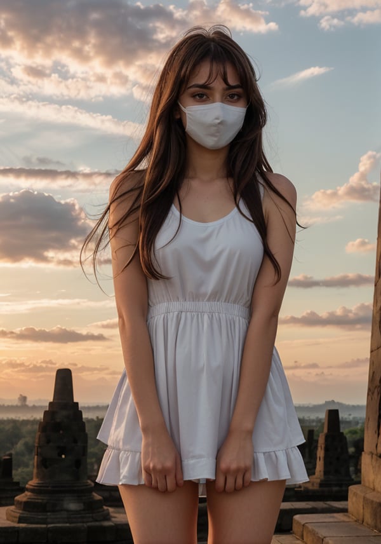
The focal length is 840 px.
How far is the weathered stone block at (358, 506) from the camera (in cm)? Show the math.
Endpoints: (360, 484), (355, 519)
Physical size ~ 27.6 cm
Size in the image = sqrt((360 - 355)**2 + (519 - 484)**2) = 35 px
Distance from the camera = focal length * physical size / size in the image = 840 * 27.6 / 35 = 662.4 cm
